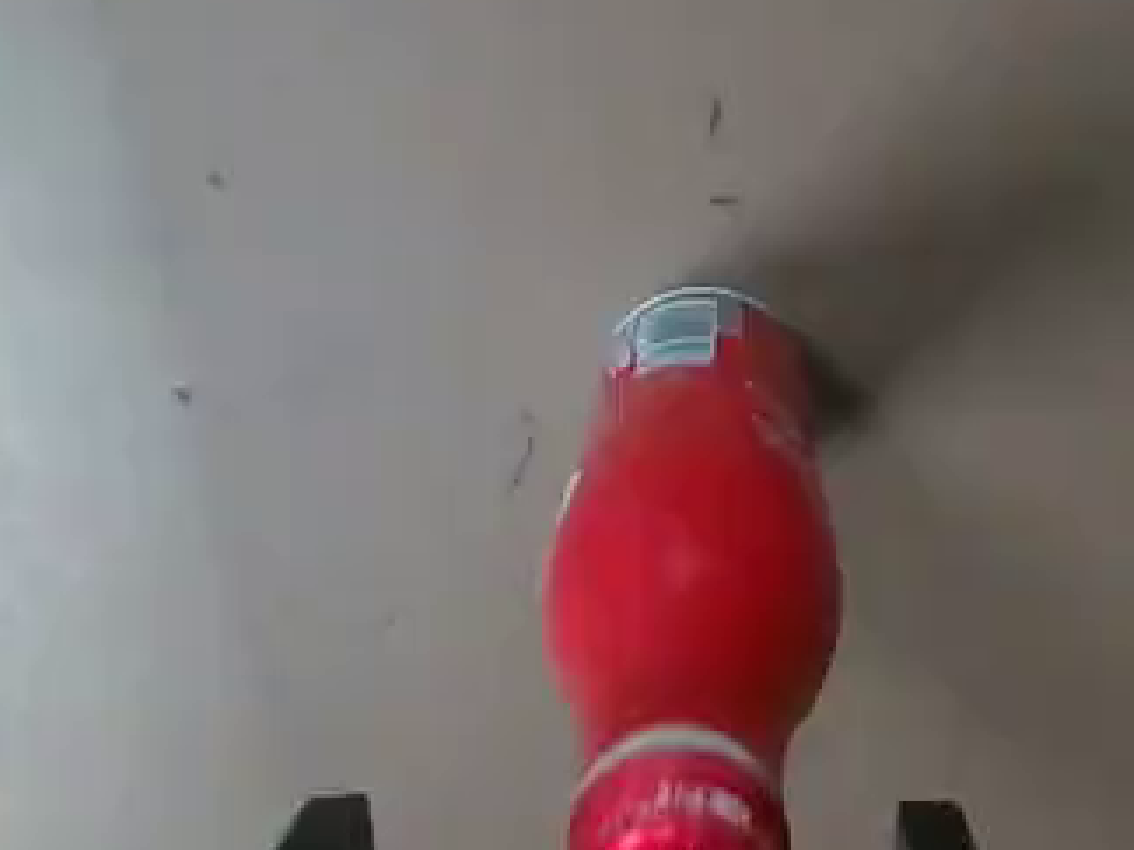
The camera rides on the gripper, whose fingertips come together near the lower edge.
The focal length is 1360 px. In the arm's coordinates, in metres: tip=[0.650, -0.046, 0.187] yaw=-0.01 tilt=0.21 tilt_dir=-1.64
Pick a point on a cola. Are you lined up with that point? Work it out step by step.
Cola: pixel (694, 582)
Spot straight below the gripper: (642, 832)
Error right in the picture ≈ 0.006 m
Error up in the picture ≈ 0.011 m
Picture right, in the arm's axes = (cos(yaw), sin(yaw)) = (cos(-0.01), sin(-0.01)) = (1.000, -0.010)
Picture up, in the arm's axes = (-sin(yaw), cos(yaw)) = (0.010, 1.000)
Move = error right × picture right + error up × picture up = 0.006 × (1.000, -0.010) + 0.011 × (0.010, 1.000) = (0.006, 0.011) m
Goal = tip + move = (0.650, -0.046) + (0.006, 0.011) = (0.656, -0.035) m
Distance to move = √(0.006² + 0.011²) = 0.013 m
Lined up (within 0.02 m)? 0.013 < 0.02, so yes
